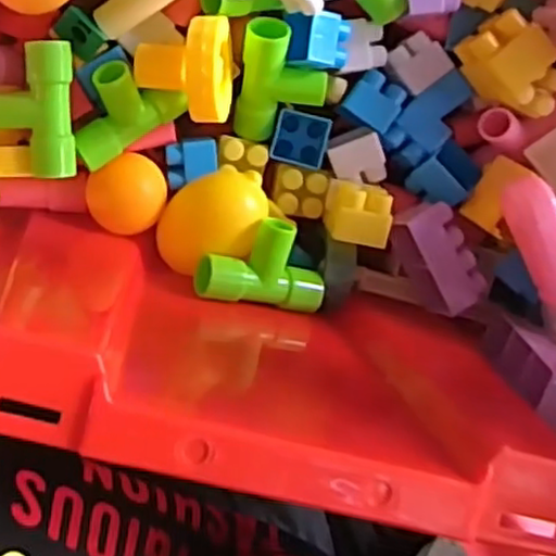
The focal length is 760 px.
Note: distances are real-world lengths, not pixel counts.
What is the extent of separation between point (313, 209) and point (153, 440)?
164mm

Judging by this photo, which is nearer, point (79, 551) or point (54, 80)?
point (79, 551)

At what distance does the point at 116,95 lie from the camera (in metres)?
0.31

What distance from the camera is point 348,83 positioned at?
349 mm

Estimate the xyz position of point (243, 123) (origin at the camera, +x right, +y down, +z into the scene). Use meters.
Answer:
(-0.016, -0.073, 0.349)

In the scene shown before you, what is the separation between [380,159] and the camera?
35.4 cm

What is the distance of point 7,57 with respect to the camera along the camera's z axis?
314mm

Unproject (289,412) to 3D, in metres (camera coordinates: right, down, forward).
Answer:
(0.003, 0.058, 0.353)

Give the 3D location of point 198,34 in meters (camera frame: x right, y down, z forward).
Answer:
(-0.032, -0.099, 0.297)

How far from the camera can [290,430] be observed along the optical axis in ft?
1.16

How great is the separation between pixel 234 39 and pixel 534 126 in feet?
0.47

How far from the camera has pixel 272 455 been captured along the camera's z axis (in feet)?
0.77

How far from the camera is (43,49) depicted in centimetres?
29.3

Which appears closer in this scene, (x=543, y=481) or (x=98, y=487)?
(x=543, y=481)

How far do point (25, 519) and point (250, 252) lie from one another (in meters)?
0.14

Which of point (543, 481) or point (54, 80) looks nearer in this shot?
point (543, 481)

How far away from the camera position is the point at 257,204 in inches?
13.33

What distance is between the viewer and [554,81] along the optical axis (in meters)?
0.34

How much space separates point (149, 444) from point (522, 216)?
0.18 m

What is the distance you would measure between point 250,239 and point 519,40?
14.2 cm

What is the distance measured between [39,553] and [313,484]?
0.291ft
